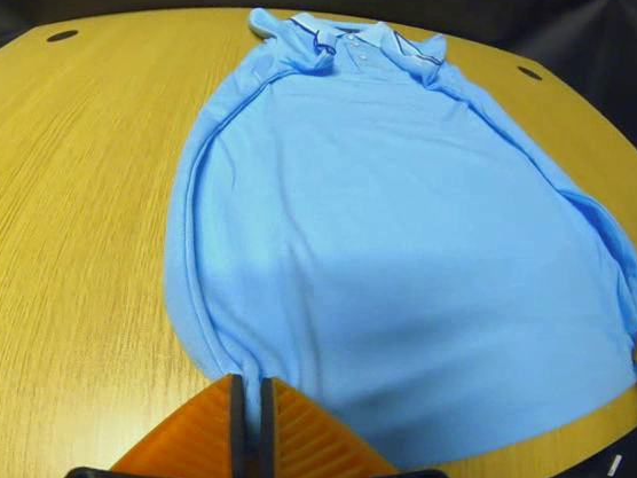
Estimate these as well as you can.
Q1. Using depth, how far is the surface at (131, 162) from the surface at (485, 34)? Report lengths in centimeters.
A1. 75.0 cm.

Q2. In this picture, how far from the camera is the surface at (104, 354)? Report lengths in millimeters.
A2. 136 mm.

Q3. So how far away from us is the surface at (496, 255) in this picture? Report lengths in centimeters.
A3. 21.5 cm.

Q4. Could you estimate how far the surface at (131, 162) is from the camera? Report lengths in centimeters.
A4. 21.7 cm.

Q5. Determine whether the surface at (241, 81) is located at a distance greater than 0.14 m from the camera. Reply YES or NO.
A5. YES.

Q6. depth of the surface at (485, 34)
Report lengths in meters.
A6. 0.598 m.

